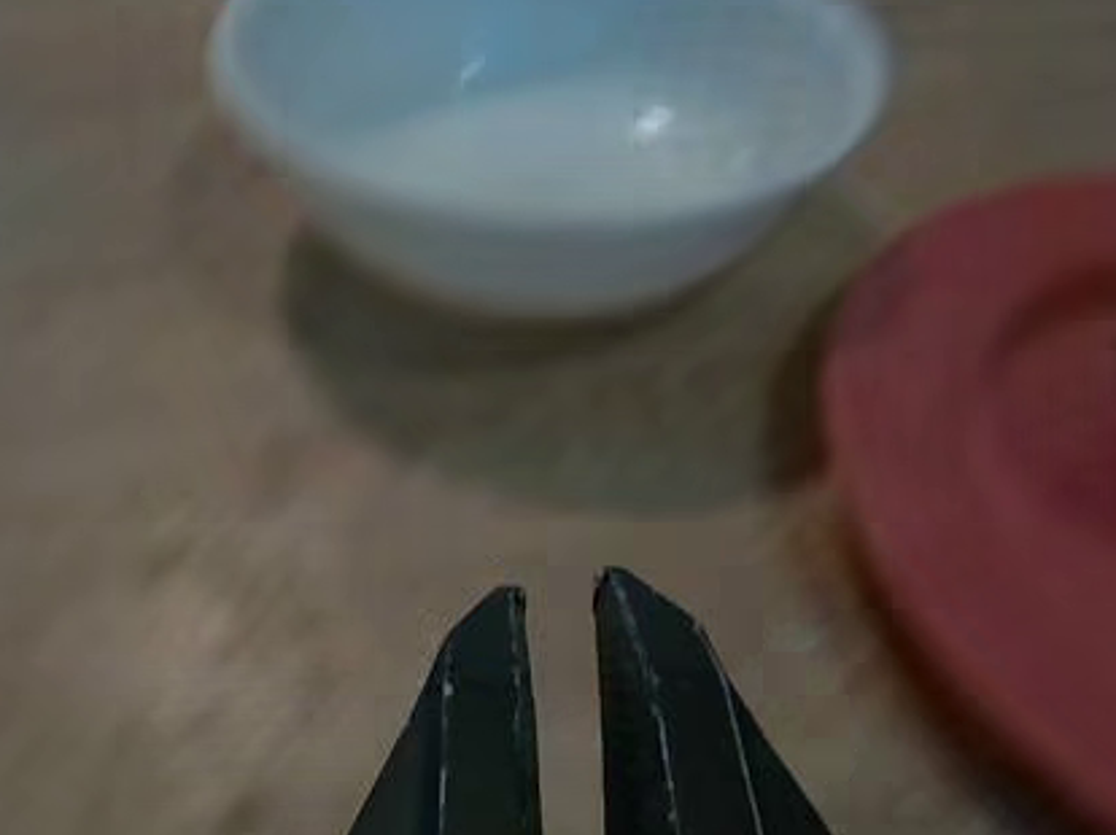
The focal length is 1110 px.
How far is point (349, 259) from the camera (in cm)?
27.3
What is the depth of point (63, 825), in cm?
17.0
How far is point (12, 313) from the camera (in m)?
0.258
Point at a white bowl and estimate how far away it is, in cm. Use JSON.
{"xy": [548, 109], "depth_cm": 30.3}
